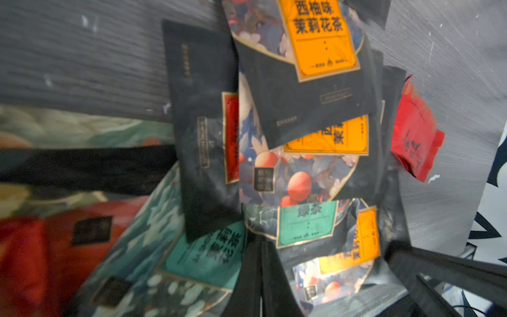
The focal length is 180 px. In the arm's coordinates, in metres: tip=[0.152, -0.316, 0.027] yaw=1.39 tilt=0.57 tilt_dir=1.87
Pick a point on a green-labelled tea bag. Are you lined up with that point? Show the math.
Green-labelled tea bag: pixel (306, 222)
Where the gripper would land: (244, 238)
Error right in the picture ≈ 0.024 m
Error up in the picture ≈ 0.017 m
Picture right, in the arm's axes = (cos(yaw), sin(yaw)) = (cos(1.39), sin(1.39)) = (0.180, 0.984)
Picture up, in the arm's axes = (-sin(yaw), cos(yaw)) = (-0.984, 0.180)
Move = error right × picture right + error up × picture up = 0.024 × (0.180, 0.984) + 0.017 × (-0.984, 0.180) = (-0.012, 0.027) m
Target = tip + move = (0.152, -0.316) + (-0.012, 0.027) = (0.140, -0.289) m
Length of the move = √((-0.012)² + 0.027²) = 0.030 m
Lined up (within 0.02 m)? 0.030 ≥ 0.02, so no
